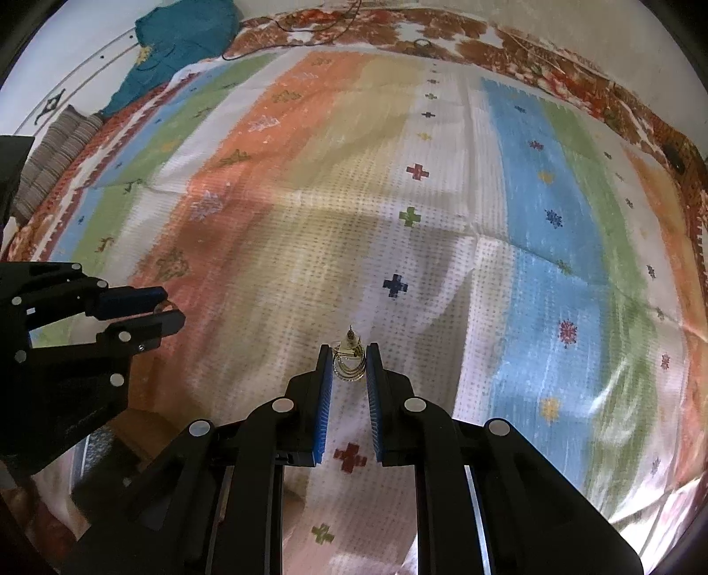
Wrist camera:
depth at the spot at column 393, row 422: 7 centimeters
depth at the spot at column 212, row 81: 37 centimeters
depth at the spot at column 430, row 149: 24 centimeters
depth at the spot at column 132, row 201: 24 centimeters
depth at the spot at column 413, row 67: 34 centimeters
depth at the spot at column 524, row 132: 26 centimeters
